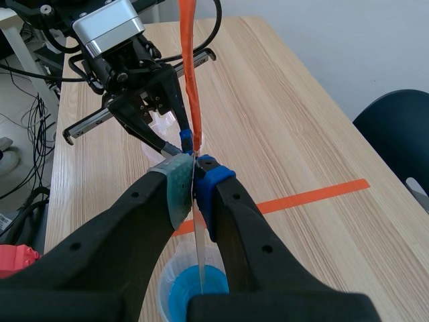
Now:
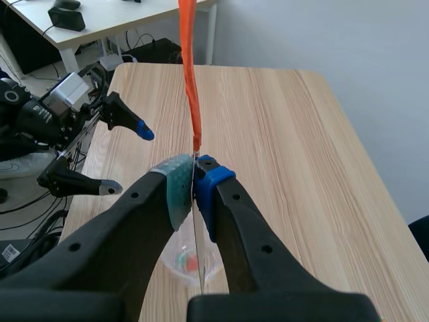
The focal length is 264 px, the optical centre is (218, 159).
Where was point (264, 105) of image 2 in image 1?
[215, 49]
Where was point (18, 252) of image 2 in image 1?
[10, 220]
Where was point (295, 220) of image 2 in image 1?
[258, 129]
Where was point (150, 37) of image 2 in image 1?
hidden
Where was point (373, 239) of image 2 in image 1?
[323, 132]
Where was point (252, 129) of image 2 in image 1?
[208, 69]
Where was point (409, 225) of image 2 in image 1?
[353, 123]
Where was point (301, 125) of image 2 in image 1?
[251, 59]
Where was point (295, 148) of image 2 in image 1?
[248, 78]
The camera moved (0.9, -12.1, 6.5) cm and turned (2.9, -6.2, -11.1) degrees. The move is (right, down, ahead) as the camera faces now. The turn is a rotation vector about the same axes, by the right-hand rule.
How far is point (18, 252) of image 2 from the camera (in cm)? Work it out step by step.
In image 1: (10, 220)
Lens distortion: too large to triangulate
Estimated depth ≈ 55.9 cm
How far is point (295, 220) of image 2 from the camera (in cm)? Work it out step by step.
In image 1: (258, 129)
Lens distortion: small
Corrected for the turn = (258, 129) rotated by (-2.9, 6.2, 11.1) degrees = (291, 153)
Parallax in y = 153 − 220 = -67 px
Pixels from centre = 153 − 159 = -6 px
Depth = (focal length × move down − pixels from centre × move ahead) ÷ parallax = (264 × (-12.1) − (-6) × 6.5) ÷ (-67) = (-3194.4 − (-39)) ÷ (-67) = -3155.4 ÷ (-67) = 47.1 cm
